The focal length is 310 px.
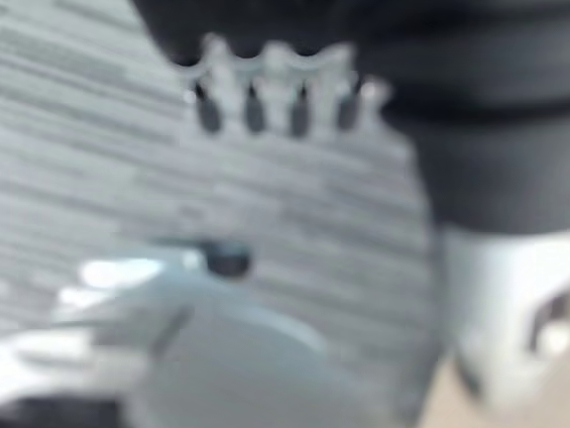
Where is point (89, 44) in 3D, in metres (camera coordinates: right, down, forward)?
(-0.336, -0.289, 0.562)

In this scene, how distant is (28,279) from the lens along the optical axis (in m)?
0.55

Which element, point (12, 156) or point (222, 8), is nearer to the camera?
point (222, 8)

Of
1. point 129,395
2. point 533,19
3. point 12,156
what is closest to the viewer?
point 533,19

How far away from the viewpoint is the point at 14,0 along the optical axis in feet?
1.80

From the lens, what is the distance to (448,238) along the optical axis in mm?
122

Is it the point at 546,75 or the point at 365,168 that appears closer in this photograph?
the point at 546,75

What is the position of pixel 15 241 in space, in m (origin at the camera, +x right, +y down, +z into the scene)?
(-0.471, 0.049, 0.550)

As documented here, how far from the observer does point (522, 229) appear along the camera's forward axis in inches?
4.20

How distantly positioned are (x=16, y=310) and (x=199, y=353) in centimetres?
61.4

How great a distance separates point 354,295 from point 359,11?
0.64 metres

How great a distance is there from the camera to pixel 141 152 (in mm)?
576

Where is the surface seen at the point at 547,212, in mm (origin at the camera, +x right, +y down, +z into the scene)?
(83, 0, 101)

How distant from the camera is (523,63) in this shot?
77mm

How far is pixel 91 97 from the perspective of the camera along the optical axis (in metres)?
0.56

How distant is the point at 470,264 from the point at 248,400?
0.10 m

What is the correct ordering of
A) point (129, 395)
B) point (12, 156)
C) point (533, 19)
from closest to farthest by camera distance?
point (533, 19), point (129, 395), point (12, 156)

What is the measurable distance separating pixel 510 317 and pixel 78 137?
650mm

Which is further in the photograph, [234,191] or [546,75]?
[234,191]

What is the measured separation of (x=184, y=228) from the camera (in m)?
0.59

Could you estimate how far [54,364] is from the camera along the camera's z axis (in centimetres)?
11.5

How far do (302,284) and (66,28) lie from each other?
621mm

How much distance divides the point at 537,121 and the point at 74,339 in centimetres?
17.7
